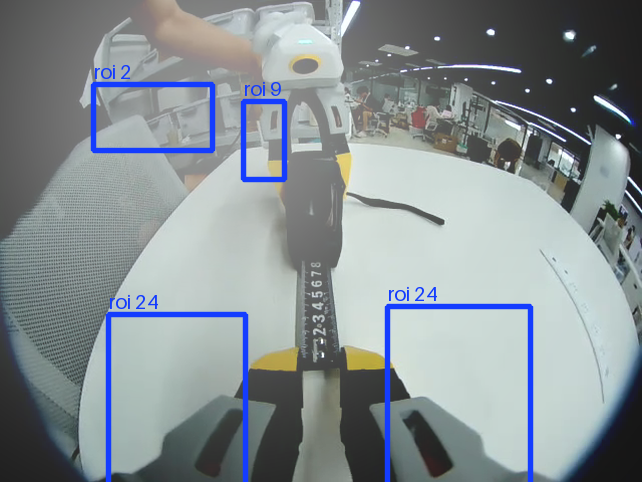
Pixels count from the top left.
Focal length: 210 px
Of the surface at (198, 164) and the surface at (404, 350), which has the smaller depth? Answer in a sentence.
Pretty sure it's the surface at (404, 350).
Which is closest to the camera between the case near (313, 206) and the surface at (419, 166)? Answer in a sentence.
That's the case near (313, 206).
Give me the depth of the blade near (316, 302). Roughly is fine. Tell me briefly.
Depth: 143 millimetres.
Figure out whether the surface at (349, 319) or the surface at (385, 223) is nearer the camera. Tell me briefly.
Looks like the surface at (349, 319).
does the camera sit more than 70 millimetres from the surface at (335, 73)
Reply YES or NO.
YES.
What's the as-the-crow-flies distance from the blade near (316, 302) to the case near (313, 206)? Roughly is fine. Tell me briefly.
Roughly 70 millimetres in a straight line.
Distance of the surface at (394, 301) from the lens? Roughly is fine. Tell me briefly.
Looks like 155 millimetres.
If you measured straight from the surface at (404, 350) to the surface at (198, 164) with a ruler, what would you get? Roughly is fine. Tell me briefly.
Straight line: 1754 millimetres.
